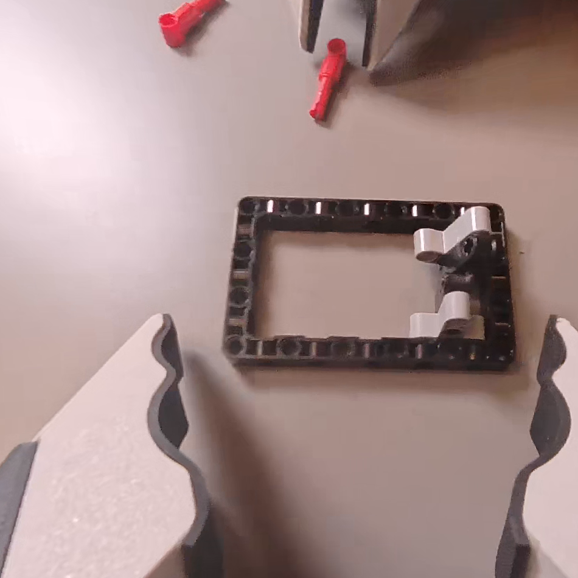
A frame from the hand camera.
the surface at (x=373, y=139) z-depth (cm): 18.7
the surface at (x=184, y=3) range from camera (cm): 22.3
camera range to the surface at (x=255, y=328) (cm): 16.0
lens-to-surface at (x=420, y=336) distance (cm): 14.4
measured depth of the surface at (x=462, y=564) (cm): 12.1
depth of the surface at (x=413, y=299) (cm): 15.8
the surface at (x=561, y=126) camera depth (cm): 18.0
